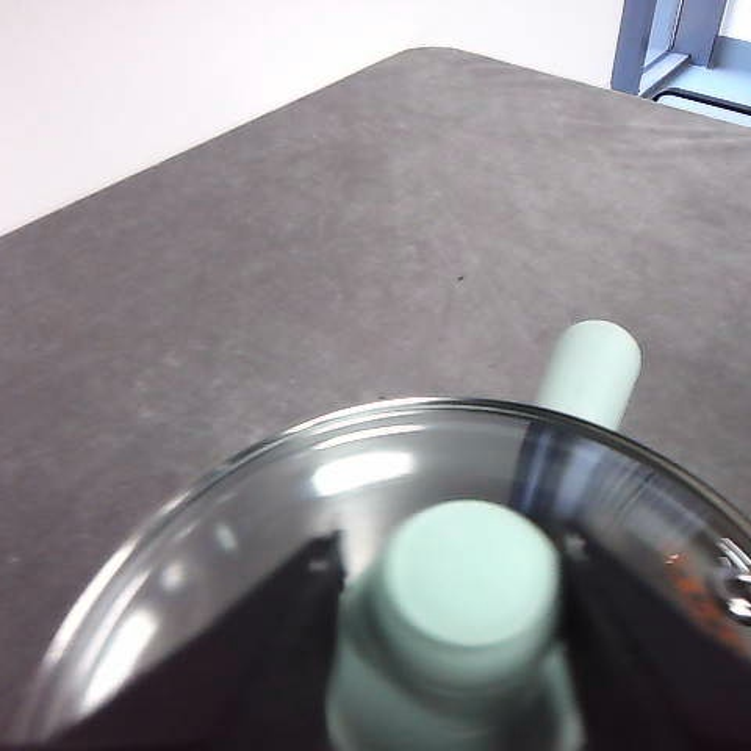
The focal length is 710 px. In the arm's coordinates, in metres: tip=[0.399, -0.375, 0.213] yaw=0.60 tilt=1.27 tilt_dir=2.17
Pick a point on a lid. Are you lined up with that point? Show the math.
Lid: pixel (349, 473)
Going straight down, the gripper lands at: (455, 546)
Offset right in the image ~ -0.025 m
Offset up in the image ~ 0.039 m
Image right, in the arm's axes = (cos(yaw), sin(yaw)) = (cos(0.60), sin(0.60)) = (0.825, 0.565)
Image up, in the arm's axes = (-sin(yaw), cos(yaw)) = (-0.565, 0.825)
Move = offset right * image right + offset up * image up = -0.025 * (0.825, 0.565) + 0.039 * (-0.565, 0.825) = (-0.043, 0.018) m
Goal = tip + move = (0.399, -0.375) + (-0.043, 0.018) = (0.356, -0.357) m
Distance to move = sqrt((-0.043)**2 + 0.018**2) = 0.047 m
Lined up (within 0.02 m)? 0.047 >= 0.02, so no
